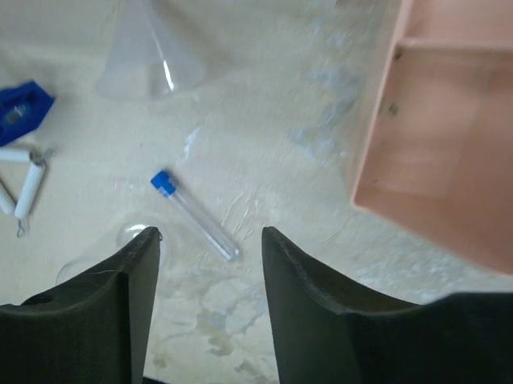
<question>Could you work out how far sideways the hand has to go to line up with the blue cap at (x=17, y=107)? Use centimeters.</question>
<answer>12.9 cm to the left</answer>
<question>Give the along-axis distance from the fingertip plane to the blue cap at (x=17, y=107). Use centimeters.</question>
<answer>roughly 10.8 cm</answer>
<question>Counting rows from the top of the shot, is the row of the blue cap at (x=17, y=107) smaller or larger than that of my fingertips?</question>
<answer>smaller</answer>
